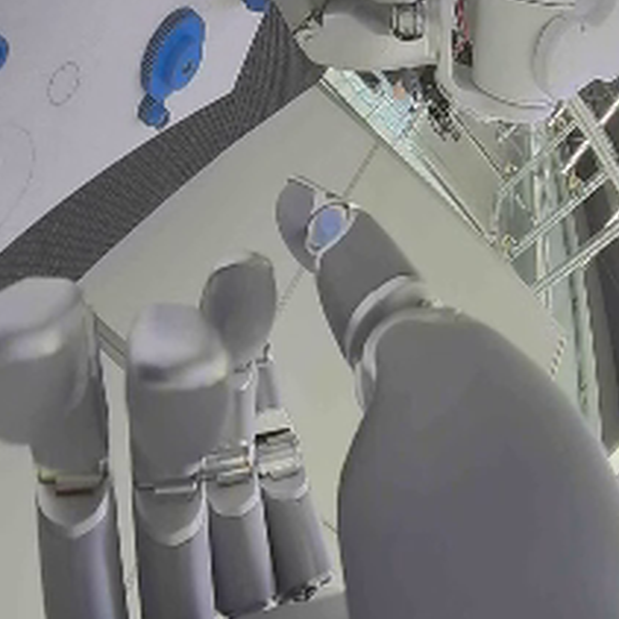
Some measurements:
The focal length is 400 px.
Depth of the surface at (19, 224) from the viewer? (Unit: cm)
roughly 24.0 cm

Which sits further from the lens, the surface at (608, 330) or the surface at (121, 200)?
the surface at (608, 330)

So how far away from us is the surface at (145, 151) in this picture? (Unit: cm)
roughly 36.9 cm

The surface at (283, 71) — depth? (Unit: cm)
roughly 58.4 cm

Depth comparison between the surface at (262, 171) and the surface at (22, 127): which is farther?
the surface at (262, 171)

